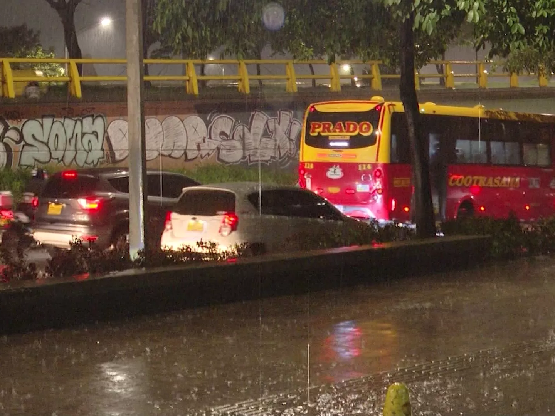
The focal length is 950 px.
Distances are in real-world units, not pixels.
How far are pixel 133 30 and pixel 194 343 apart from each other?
15.0ft

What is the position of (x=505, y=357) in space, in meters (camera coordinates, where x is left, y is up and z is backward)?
(-2.07, -1.36, -8.64)

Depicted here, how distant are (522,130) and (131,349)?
16.9m

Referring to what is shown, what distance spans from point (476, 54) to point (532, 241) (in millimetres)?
9623

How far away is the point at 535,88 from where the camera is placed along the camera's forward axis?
28.1m

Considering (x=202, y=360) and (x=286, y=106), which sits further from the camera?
(x=286, y=106)

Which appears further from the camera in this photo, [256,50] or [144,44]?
[144,44]

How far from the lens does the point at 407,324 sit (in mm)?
10435

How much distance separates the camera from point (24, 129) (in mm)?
21495

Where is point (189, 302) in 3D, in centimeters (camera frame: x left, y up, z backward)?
(107, -114, -1146)

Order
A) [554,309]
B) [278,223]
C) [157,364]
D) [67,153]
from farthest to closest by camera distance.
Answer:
[67,153] > [278,223] > [554,309] > [157,364]

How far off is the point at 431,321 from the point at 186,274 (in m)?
2.94

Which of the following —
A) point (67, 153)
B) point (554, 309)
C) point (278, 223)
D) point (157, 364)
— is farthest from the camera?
point (67, 153)

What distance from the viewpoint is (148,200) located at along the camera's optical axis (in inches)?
597

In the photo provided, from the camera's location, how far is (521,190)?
2352cm

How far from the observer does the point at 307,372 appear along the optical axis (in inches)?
321

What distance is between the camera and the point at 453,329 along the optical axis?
33.4ft

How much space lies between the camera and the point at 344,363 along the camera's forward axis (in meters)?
8.47

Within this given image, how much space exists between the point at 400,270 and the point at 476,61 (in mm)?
12804

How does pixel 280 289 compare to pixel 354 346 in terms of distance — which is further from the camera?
pixel 280 289

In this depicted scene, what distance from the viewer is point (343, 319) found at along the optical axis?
10815mm

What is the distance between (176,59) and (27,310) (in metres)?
14.8

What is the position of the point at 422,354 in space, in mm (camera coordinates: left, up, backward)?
(-1357, -1368, -8858)
